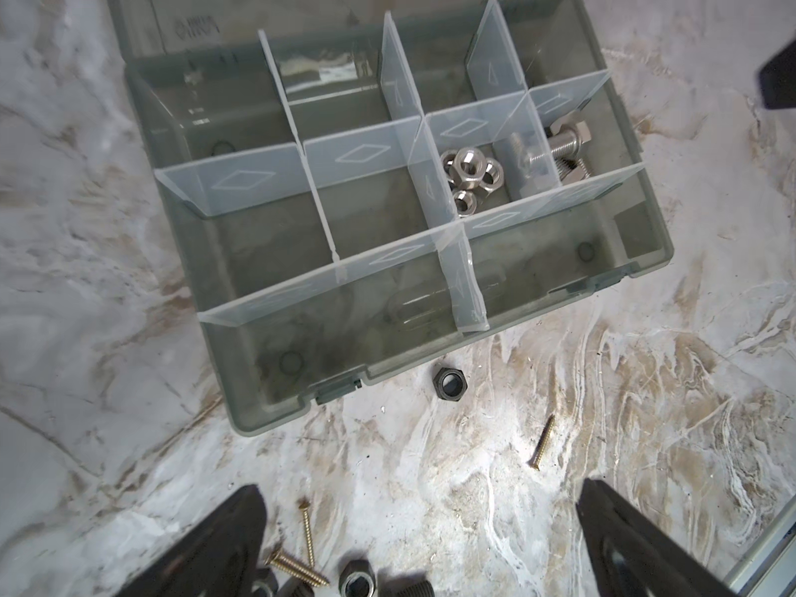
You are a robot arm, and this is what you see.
Exercise: find the lateral displacement from the fingertips to the black nut near (448, 380). Report lengths in m. Answer in JSON. Positive means right.
Answer:
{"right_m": 0.020}
The gripper should point straight at the silver nut near (468, 166). How far must it move in each in-plane direction, in m? Answer in JSON. Use signs: + is right and up.
Answer:
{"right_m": 0.036, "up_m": 0.066}
Compute the distance along the gripper's forward axis from the finger tips to the silver nut near (468, 166). Report lengths in m. Answer in JSON.
Answer:
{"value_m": 0.208}
How far forward along the gripper's pointing direction does the black nut near (448, 380) sit relative to the gripper's fingertips, in m? Answer in JSON.
Answer:
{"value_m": 0.138}
